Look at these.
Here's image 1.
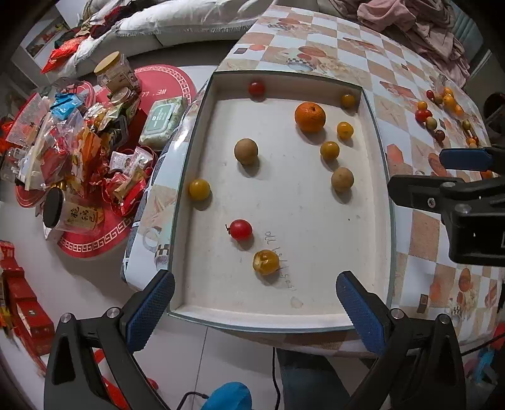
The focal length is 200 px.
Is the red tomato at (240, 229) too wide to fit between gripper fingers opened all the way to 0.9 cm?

yes

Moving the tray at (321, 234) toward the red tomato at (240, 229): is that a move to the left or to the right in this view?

left

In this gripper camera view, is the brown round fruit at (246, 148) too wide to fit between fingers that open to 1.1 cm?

yes

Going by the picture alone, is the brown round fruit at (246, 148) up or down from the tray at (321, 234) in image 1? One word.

up

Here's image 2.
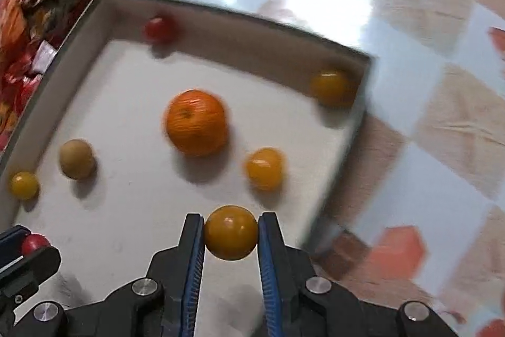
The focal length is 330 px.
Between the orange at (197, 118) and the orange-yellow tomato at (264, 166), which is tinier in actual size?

the orange-yellow tomato

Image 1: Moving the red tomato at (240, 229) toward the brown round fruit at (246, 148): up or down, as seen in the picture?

up

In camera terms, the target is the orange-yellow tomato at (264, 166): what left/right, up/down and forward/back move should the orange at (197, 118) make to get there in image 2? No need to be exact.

3 cm to the right, 2 cm down, 0 cm back

